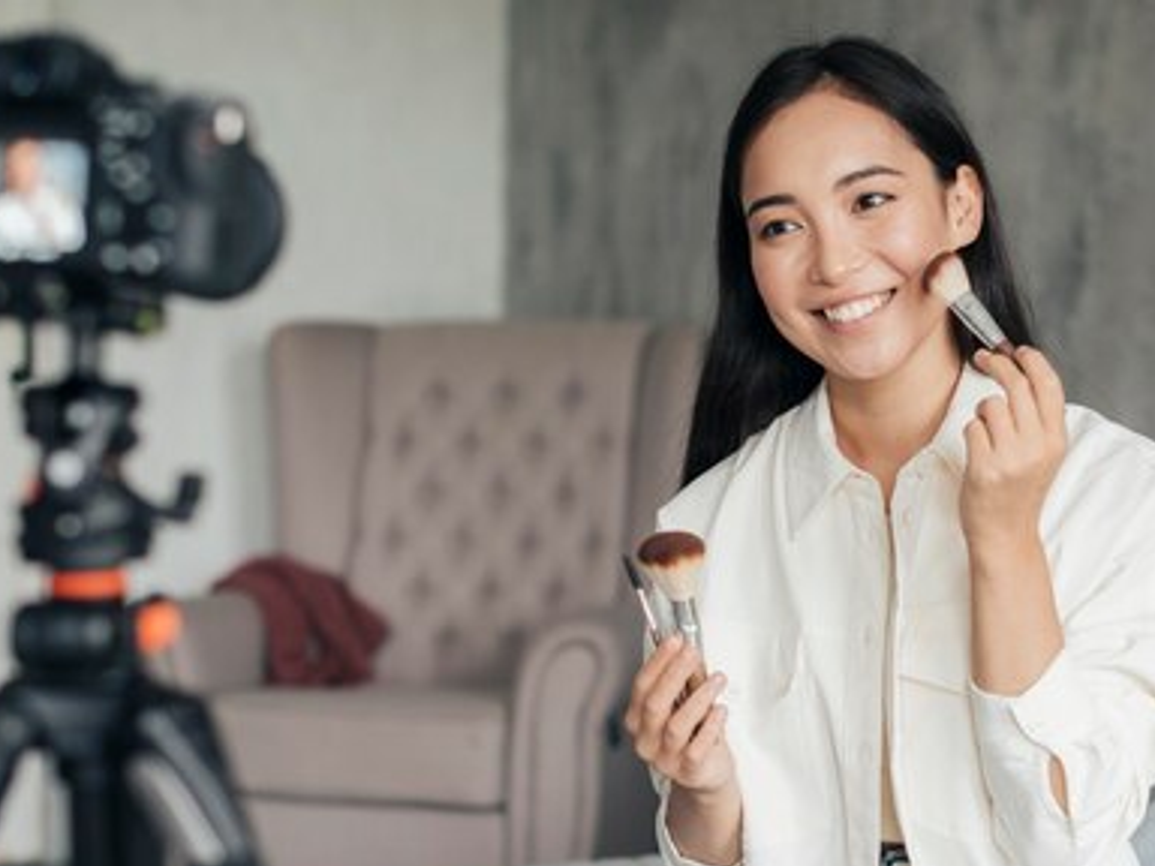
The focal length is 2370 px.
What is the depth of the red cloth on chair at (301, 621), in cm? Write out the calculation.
Endpoints: (213, 585), (372, 680)
True size ~ 36.6 cm
Apparent size = sqrt((372 - 213)**2 + (680 - 585)**2) = 185 px
Distance from the camera = focal length * true size / apparent size = 2370 * 36.6 / 185 = 468.9 cm
